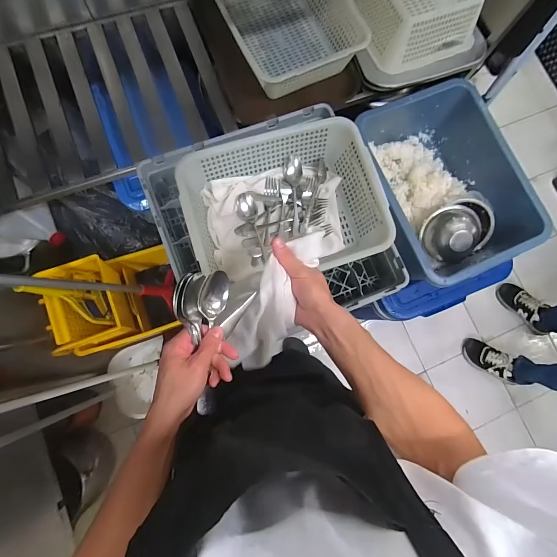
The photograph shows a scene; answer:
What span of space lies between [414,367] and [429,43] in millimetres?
1215

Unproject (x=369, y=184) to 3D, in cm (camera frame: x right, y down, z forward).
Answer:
(19.5, -20.2, 67.1)

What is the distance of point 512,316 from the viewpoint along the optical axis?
1446 mm

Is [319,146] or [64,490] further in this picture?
[64,490]

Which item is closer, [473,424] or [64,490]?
[64,490]

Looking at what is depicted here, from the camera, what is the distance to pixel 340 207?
0.760 m

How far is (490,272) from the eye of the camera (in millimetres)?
1002

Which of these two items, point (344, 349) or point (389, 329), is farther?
point (389, 329)

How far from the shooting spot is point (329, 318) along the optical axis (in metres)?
0.426

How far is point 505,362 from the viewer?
4.447ft

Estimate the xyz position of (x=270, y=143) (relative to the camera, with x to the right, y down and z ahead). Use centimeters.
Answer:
(-1.7, -30.4, 70.5)

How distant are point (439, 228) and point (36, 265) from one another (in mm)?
1245

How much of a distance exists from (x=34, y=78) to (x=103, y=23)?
0.238 metres

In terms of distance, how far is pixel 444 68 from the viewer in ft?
2.978

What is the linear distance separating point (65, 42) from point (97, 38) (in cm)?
7.9

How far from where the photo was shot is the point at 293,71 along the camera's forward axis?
0.810 meters

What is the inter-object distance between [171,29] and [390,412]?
106.3 cm

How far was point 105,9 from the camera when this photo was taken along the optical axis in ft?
2.771

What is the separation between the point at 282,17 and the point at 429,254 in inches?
31.01

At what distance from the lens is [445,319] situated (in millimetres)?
1435

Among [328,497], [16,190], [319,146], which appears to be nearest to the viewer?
[328,497]

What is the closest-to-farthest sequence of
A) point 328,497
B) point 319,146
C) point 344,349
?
point 328,497, point 344,349, point 319,146

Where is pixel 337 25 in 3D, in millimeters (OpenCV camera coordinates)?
(156, -668, 830)
